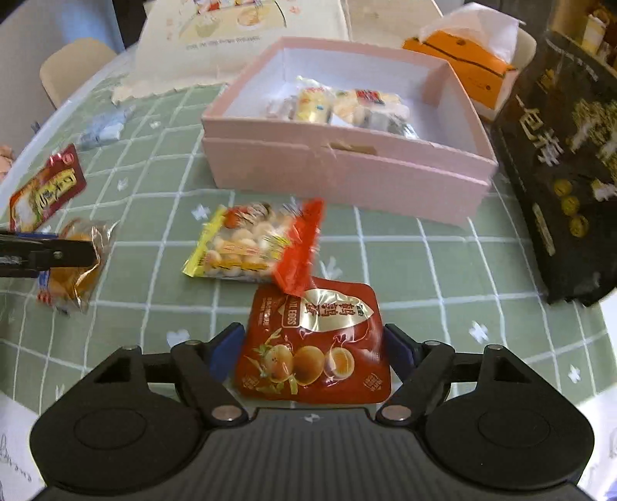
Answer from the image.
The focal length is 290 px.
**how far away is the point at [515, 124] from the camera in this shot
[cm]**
Estimated at 21.6 cm.

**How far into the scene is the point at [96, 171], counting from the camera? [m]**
About 0.242 m.

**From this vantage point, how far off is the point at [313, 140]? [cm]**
Roughly 16.5 cm.

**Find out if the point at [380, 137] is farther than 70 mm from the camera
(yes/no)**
Yes

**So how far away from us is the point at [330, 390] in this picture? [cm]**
Close to 11.5 cm.

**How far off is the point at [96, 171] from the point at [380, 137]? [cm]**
Close to 29.4 cm.

